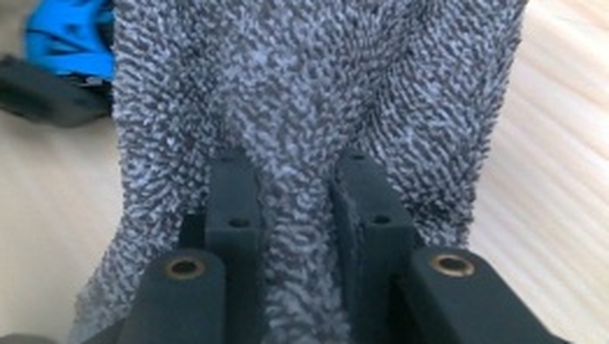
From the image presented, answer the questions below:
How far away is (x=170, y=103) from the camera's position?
0.301ft

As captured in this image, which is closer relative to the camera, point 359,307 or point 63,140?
point 359,307

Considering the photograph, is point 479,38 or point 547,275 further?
point 547,275

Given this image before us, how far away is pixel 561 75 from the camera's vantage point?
0.208 m

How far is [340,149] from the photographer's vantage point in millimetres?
97

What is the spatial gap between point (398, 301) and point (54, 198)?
0.473 feet

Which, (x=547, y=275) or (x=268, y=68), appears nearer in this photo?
(x=268, y=68)

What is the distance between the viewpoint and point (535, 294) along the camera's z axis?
0.574 feet

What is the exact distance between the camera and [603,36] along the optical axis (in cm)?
21.7

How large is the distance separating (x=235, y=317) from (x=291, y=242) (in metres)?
0.020

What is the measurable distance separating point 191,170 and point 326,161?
2.5 cm

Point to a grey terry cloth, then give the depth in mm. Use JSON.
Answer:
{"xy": [324, 29], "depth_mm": 94}

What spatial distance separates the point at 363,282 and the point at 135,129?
0.048 metres

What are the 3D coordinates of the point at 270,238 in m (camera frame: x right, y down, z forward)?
(-0.006, 0.012, 0.090)

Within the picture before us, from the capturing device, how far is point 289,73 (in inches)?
3.70

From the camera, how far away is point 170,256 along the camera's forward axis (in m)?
0.070

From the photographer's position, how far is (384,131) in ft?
0.332

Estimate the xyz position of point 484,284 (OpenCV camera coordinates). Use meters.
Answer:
(0.023, 0.015, 0.069)
